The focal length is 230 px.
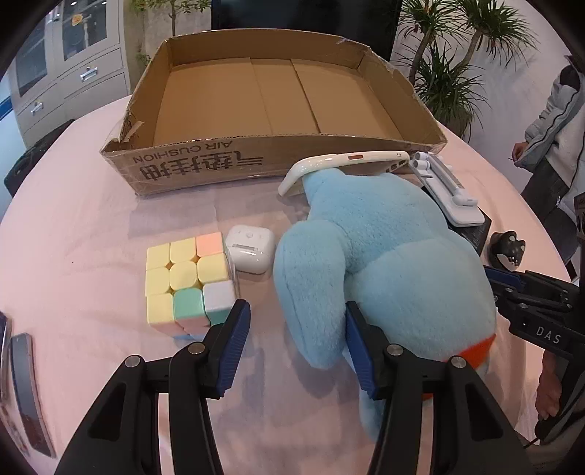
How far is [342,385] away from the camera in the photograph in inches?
5.46

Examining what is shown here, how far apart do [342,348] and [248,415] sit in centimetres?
8.6

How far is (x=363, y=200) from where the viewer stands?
0.130 m

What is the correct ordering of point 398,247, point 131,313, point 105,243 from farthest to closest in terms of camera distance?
point 105,243 > point 131,313 > point 398,247

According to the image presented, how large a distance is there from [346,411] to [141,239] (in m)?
0.241

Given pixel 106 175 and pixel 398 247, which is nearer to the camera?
pixel 398 247

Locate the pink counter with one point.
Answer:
[91, 238]

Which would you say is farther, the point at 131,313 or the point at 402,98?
the point at 402,98

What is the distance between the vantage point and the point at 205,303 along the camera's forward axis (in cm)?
11.9

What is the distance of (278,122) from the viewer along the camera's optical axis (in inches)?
10.25

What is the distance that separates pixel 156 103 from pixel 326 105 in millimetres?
259

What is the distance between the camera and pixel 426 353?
0.088 m

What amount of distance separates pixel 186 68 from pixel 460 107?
1.529 meters

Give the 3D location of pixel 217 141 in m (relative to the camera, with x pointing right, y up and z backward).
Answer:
(-0.063, 0.091, -0.170)

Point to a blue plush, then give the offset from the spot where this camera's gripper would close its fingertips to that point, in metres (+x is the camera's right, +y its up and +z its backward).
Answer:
(384, 256), offset (0.052, 0.030, 0.011)

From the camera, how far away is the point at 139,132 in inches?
7.42

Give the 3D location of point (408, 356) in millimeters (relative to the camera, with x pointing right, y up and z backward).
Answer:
(42, -39, -67)

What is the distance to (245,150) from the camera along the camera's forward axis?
19.1 cm

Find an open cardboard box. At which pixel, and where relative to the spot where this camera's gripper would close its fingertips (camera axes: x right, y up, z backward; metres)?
(421,121), offset (0.211, 0.240, -0.150)

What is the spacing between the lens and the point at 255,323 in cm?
16.1
